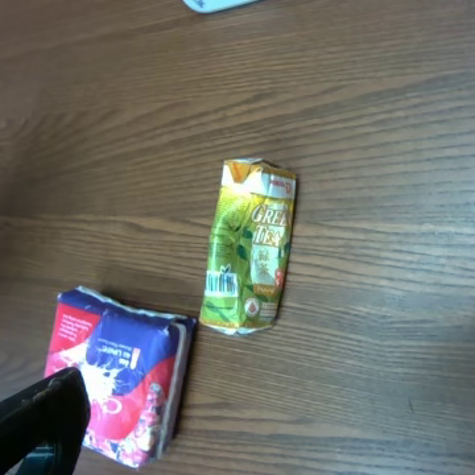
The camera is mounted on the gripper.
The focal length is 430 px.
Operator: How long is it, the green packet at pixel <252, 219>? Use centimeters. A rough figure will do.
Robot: I'd put the green packet at pixel <252, 219> at 13 cm.
